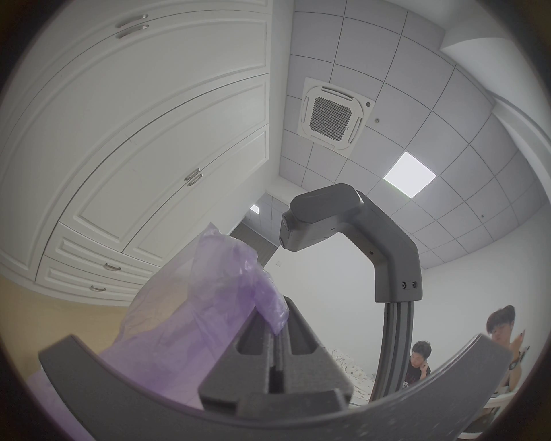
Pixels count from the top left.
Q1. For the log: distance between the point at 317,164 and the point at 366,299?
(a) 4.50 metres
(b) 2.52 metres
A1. b

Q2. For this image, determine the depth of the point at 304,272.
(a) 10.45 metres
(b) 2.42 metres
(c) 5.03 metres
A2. b

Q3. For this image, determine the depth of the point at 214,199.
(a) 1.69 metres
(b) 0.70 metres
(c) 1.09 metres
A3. c

